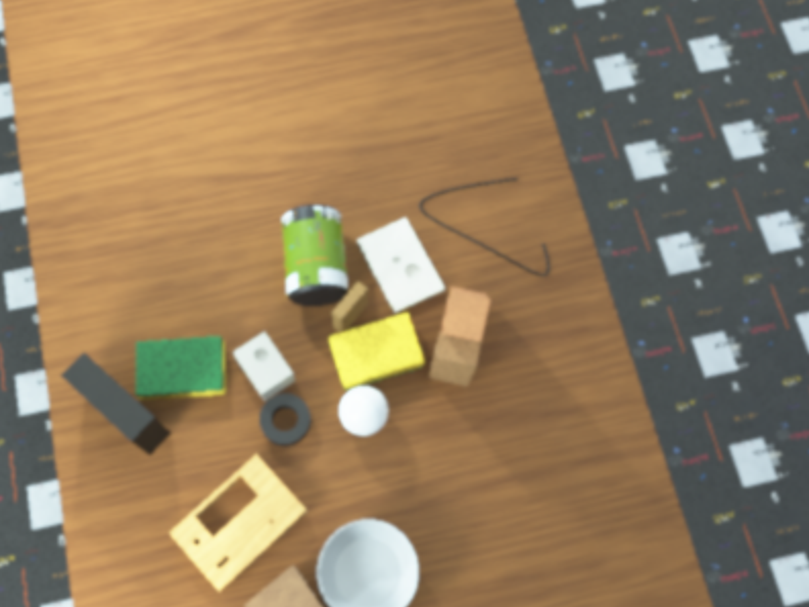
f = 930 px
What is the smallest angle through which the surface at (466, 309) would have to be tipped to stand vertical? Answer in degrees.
68
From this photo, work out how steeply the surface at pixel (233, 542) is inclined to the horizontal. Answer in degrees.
0
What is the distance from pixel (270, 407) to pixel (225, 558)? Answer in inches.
7.1
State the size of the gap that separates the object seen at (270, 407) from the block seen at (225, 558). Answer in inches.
0.9
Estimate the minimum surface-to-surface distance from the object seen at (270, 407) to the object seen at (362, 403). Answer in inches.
1.4
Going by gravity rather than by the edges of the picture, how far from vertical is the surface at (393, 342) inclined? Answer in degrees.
90
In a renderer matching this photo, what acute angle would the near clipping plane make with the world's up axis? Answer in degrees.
71
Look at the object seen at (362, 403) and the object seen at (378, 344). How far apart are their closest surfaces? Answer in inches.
0.3
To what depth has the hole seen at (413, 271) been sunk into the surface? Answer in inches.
0.3
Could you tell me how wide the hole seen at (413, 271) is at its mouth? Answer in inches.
0.8
